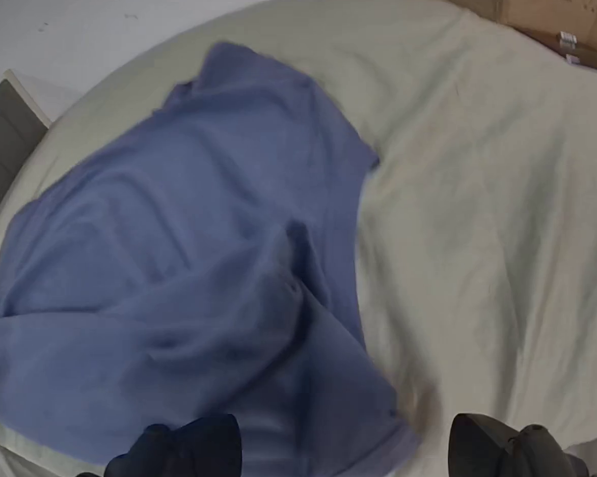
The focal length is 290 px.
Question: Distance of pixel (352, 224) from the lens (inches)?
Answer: Roughly 7.0 in

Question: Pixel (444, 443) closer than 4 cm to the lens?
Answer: No

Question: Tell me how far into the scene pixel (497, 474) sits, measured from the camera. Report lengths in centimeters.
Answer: Roughly 5.5 cm

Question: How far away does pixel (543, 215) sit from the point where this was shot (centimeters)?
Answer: Roughly 14.8 cm

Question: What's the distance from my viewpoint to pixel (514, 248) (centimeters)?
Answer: Roughly 14.1 cm

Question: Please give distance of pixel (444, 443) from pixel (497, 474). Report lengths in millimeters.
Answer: Roughly 51 mm

